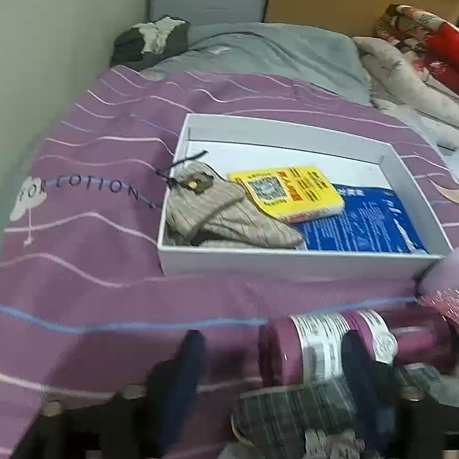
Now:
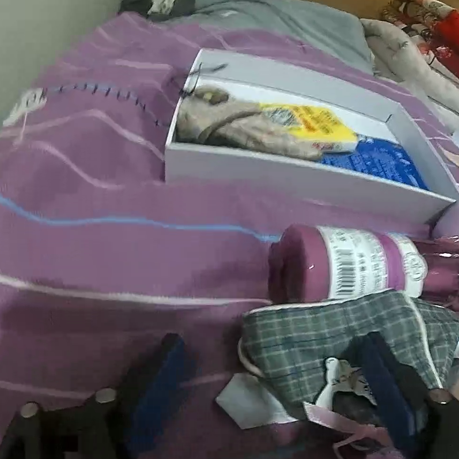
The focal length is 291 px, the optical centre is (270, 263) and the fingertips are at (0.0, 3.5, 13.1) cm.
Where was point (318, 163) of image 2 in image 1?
[299, 249]
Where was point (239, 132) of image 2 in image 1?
[223, 226]
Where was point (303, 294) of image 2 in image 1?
[283, 379]
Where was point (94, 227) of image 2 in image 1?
[105, 332]
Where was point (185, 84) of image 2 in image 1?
[172, 171]
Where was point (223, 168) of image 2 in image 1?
[213, 259]
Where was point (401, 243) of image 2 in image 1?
[373, 323]
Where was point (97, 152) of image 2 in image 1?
[99, 251]
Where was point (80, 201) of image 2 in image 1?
[87, 306]
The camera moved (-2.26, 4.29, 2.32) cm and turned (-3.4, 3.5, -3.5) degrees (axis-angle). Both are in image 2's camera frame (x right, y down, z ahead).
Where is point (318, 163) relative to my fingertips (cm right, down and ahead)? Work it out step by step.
In image 1: (299, 249)
Lens distortion: too large to triangulate
Depth by eye ~ 18.7 cm
Right of the camera ~ 3.2 cm
Down from the camera ~ -6.8 cm
Offset = (right, down, depth) - fingertips = (3.2, -6.8, 18.7) - (0.0, 3.5, 13.1) = (3.2, -10.3, 5.6) cm
Between the fingers? no
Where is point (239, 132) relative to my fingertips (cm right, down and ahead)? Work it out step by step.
In image 1: (223, 226)
Lens distortion: too large to triangulate
Depth by eye ~ 17.0 cm
Right of the camera ~ -2.0 cm
Down from the camera ~ -8.3 cm
Offset = (right, down, depth) - fingertips = (-2.0, -8.3, 17.0) - (0.0, 3.5, 13.1) = (-2.0, -11.8, 3.9) cm
Between the fingers? no
